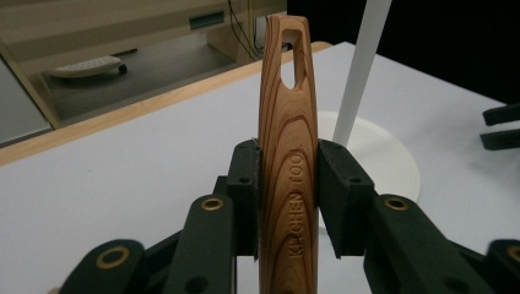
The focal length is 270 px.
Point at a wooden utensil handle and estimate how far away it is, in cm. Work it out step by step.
Pixel: (286, 141)
Edge pixels: (263, 154), (317, 154)
Size in the image = 317 − 263 = 54 px
Physical size ≈ 2.0 cm
Distance = focal length × physical size / size in the image = 270 × 2.0 / 54 = 10.0 cm
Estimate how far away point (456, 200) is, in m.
0.313
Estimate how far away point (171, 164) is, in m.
0.351
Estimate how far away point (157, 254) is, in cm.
6.5
